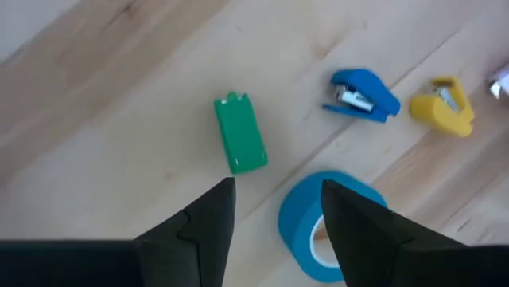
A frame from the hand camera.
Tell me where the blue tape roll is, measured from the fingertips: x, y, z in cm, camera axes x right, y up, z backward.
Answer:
(1.4, -1.8, -3.1)
